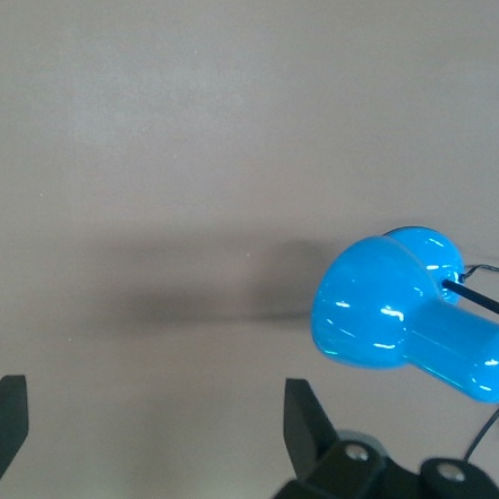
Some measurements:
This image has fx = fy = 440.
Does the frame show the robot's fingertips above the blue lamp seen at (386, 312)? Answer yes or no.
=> no
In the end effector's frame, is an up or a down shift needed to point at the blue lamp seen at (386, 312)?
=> down
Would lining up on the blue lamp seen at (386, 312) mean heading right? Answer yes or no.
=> yes
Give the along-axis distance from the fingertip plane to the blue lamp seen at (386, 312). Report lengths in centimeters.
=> 16.0 cm
